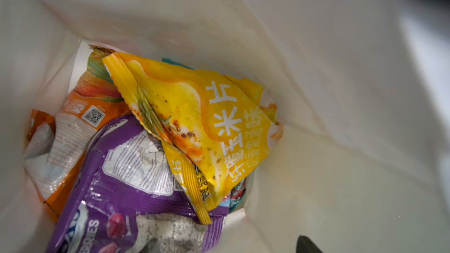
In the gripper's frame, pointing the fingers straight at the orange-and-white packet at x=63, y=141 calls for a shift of 4.3 in to the left and 1.0 in up.
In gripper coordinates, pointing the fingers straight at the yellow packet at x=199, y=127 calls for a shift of 0.8 in to the left and 1.2 in up.
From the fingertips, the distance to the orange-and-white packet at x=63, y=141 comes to 4.9 in.
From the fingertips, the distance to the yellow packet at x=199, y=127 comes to 2.8 in.
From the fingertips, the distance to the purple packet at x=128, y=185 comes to 3.0 in.
